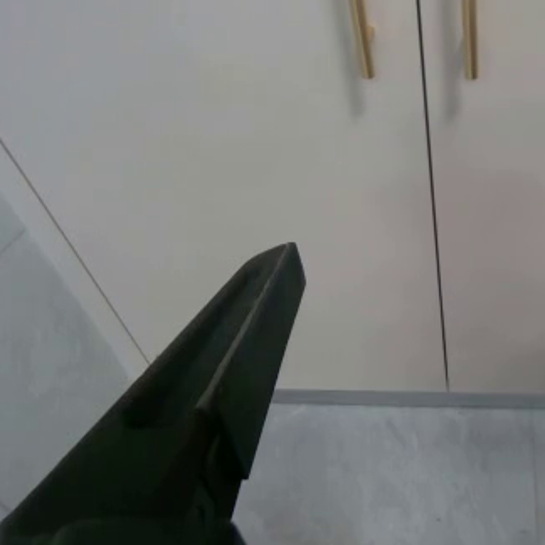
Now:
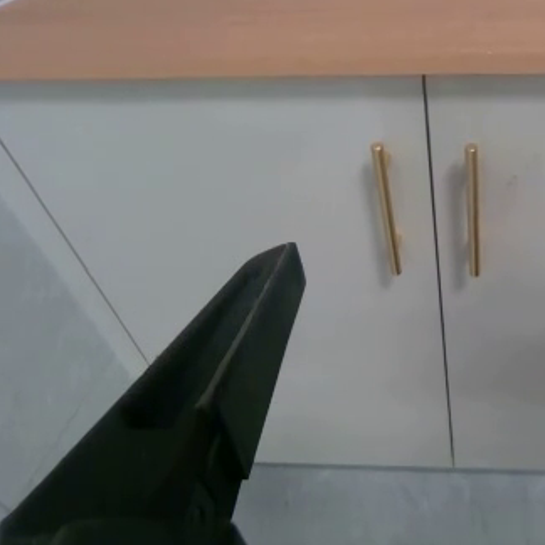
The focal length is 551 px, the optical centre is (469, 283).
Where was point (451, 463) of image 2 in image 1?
[446, 388]
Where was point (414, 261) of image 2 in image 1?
[392, 67]
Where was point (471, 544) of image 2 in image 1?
[469, 486]
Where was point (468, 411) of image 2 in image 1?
[464, 310]
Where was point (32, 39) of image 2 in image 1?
out of view
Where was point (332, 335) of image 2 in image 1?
[292, 192]
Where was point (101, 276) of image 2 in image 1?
out of view
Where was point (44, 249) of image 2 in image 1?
out of view
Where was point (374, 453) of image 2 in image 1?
[353, 372]
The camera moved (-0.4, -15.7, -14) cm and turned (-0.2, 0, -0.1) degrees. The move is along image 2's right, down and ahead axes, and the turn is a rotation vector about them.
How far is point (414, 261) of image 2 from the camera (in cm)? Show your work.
Match in image 1: (392, 67)
Lens distortion: small
Without the rotation = (392, 67) rotated by (0.2, 0, 0.1) degrees = (392, 65)
Shift in y = 65 - 261 = -196 px
Pixels from centre = 65 - 283 = -218 px
Depth = (focal length * move down - pixels from centre * move ahead) / shift = (551 * (-15.7) - (-218) * (-14)) / (-196) = (-8650.7 - 3052) / (-196) = -11702.7 / (-196) = 59.7 cm
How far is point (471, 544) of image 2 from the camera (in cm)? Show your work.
Match in image 1: (469, 486)
Lens distortion: small
Without the rotation = (469, 486) rotated by (0.2, 0, 0.1) degrees = (469, 484)
Shift in y = 484 - 544 = -60 px
Pixels from centre = 484 - 283 = 201 px
Depth = (focal length * move down - pixels from centre * move ahead) / shift = (551 * (-15.7) - 201 * (-14)) / (-60) = (-8650.7 - (-2814)) / (-60) = -5836.7 / (-60) = 97.3 cm
